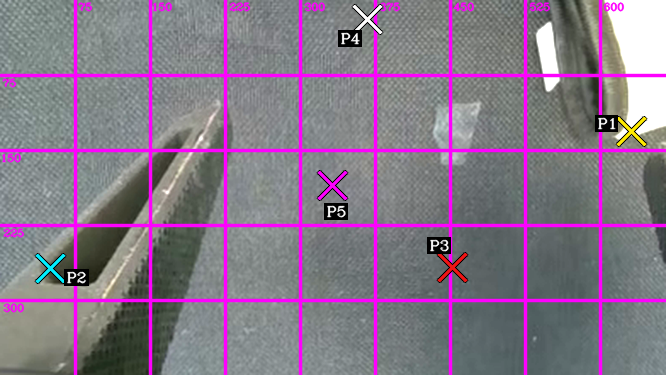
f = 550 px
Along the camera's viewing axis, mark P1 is 0.214 m out.
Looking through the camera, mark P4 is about 0.212 m away.
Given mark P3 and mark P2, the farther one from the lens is mark P3.
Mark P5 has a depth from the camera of 0.221 m.
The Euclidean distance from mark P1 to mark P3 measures 0.092 m.
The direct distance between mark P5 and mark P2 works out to 0.143 m.
